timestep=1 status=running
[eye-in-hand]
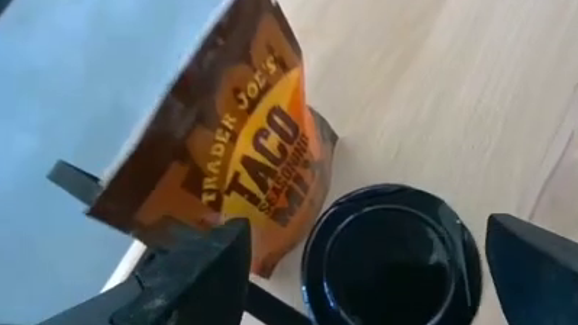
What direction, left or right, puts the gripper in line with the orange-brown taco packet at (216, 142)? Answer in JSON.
{"answer": "left"}

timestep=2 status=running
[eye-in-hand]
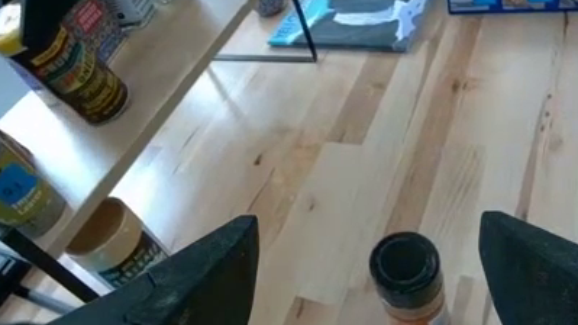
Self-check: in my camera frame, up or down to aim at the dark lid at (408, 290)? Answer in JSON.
{"answer": "down"}

